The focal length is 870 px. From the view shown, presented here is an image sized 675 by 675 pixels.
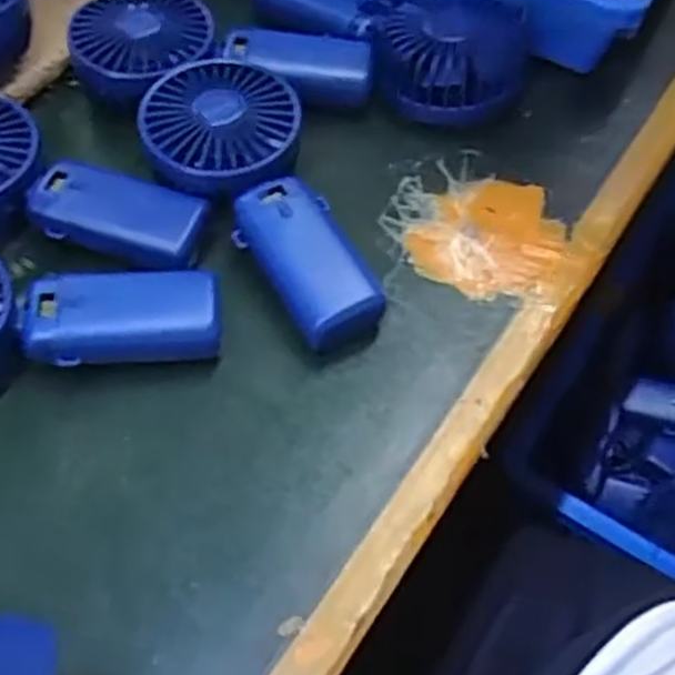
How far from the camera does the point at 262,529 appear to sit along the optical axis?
0.385 meters

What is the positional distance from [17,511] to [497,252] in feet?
0.888

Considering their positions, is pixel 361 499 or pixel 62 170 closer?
pixel 361 499

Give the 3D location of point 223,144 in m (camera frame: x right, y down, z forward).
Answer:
(-0.062, -0.104, 0.457)

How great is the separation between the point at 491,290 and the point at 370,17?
19.9 centimetres

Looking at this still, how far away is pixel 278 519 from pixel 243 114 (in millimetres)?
213

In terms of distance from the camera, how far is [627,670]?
0.461m

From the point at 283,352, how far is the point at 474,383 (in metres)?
0.093

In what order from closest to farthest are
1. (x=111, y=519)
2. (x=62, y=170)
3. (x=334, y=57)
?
(x=111, y=519), (x=62, y=170), (x=334, y=57)

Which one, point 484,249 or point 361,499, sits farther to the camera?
point 484,249

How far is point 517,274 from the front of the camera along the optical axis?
1.499 feet

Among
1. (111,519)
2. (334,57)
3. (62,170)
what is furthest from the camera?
(334,57)

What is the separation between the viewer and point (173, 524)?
0.382m

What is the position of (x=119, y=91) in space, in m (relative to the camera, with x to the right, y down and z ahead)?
(-0.128, -0.144, 0.493)

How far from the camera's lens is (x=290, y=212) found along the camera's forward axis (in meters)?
0.441

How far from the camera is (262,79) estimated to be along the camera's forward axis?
480 millimetres

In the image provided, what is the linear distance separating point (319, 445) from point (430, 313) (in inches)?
3.64

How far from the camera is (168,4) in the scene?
1.681ft

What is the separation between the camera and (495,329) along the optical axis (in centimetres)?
44.2

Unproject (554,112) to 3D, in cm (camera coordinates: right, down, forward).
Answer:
(13.2, -13.9, 53.8)

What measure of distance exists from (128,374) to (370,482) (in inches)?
4.97

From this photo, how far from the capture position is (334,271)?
427mm

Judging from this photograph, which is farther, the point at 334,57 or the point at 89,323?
the point at 334,57
